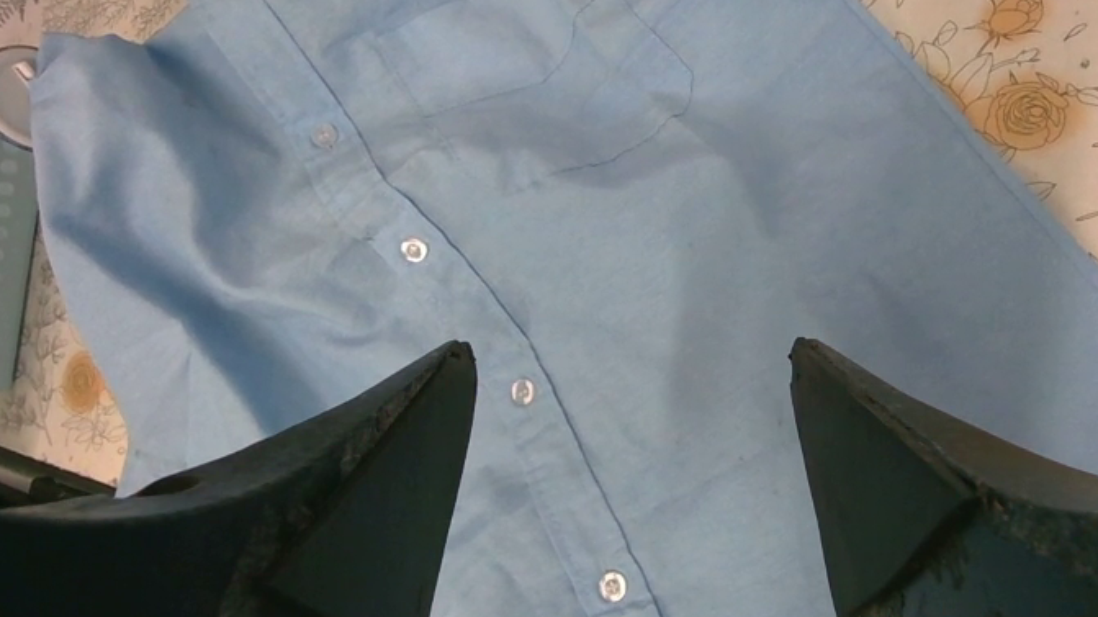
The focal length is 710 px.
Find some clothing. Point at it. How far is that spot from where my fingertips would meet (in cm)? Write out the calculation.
Where the fingertips would meet: pixel (631, 357), depth ≈ 14.9 cm
Clothing: pixel (519, 115), depth ≈ 32.6 cm
Forward = object depth - fingertip depth = 32.6 - 14.9 = 17.7 cm
Right of the fingertips ≈ -5.2 cm
Down from the fingertips ≈ -8.9 cm
Total distance = sqrt(forward^2 + right^2 + down^2) = sqrt(17.7^2 + (-5.2)^2 + (-8.9)^2) = 20.5 cm
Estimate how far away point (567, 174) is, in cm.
29.5
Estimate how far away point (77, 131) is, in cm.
27.7
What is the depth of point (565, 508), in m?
0.302
